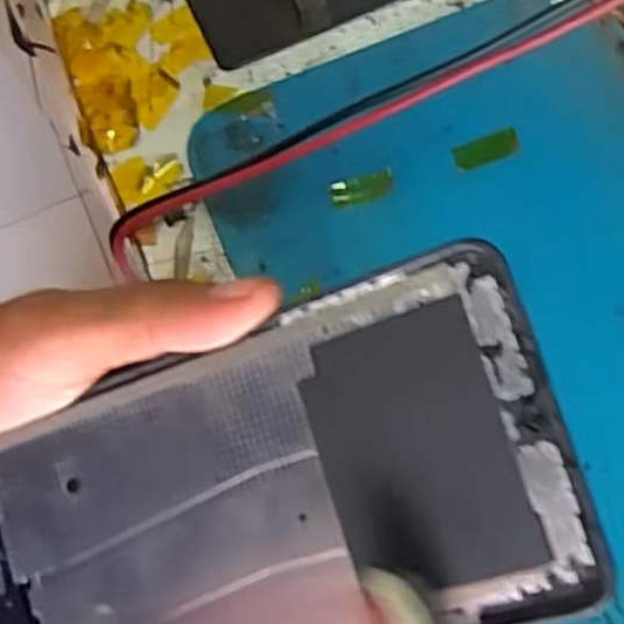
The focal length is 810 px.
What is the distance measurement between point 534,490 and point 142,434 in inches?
3.53

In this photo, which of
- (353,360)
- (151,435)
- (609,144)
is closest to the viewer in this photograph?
(353,360)

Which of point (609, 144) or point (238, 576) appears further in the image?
point (609, 144)

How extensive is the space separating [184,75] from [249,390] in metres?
0.168

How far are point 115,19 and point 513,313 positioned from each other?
0.227 metres

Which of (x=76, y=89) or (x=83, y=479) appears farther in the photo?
(x=76, y=89)

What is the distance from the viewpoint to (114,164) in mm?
295

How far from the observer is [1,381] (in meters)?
0.185

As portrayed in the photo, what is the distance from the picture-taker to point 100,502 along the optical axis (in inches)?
7.66

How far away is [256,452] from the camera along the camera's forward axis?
176 millimetres

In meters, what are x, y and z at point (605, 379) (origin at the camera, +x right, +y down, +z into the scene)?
(0.095, 0.022, 0.255)

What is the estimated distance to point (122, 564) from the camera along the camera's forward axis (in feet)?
0.627

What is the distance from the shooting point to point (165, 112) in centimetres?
30.0

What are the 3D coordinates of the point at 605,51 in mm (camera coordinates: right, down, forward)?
(109, -97, 292)

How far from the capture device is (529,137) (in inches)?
11.14

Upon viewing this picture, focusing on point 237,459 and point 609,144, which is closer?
point 237,459

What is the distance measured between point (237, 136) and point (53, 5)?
0.095 meters

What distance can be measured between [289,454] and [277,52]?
7.12 inches

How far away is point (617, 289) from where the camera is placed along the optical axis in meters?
0.265

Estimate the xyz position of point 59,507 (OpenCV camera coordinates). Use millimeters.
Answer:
(-60, 47, 198)

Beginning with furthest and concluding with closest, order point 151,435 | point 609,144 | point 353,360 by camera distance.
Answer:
point 609,144
point 151,435
point 353,360

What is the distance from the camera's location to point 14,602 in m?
0.205

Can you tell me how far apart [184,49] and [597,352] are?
187 mm
